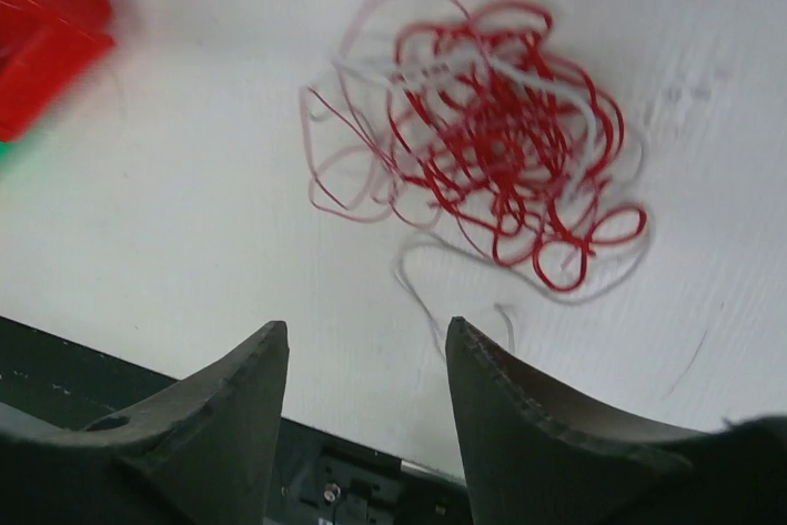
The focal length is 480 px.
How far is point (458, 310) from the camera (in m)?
0.277
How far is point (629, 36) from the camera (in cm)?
19.4
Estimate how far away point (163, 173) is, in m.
0.315
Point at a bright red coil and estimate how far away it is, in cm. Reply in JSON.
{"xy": [498, 154], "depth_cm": 23.2}
